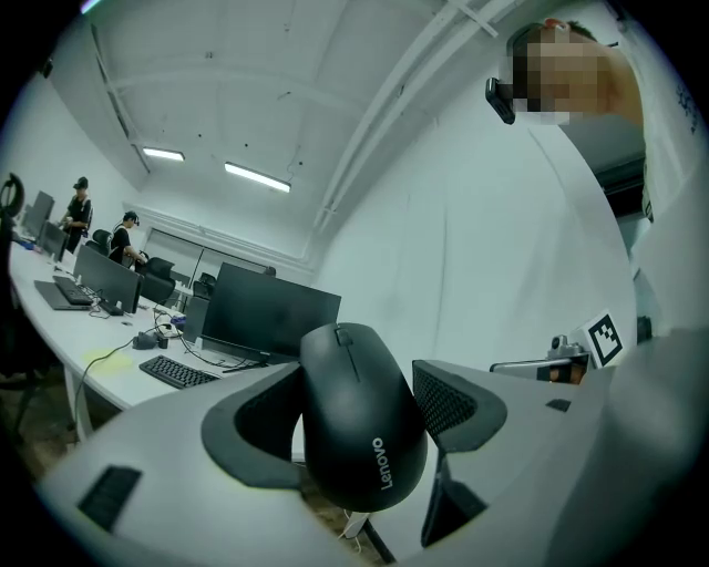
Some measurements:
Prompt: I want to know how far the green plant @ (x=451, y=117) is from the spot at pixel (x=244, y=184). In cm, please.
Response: Not found.

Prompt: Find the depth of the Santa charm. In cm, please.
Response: Not in the image.

Prompt: Find a black Lenovo mouse. Give the pixel, then the depth in cm.
Response: (x=360, y=426), 6 centimetres

Prompt: Tell me how far it is between the spot at pixel (x=281, y=206) and the spot at pixel (x=324, y=271). In cm, please.
Response: 184 centimetres.

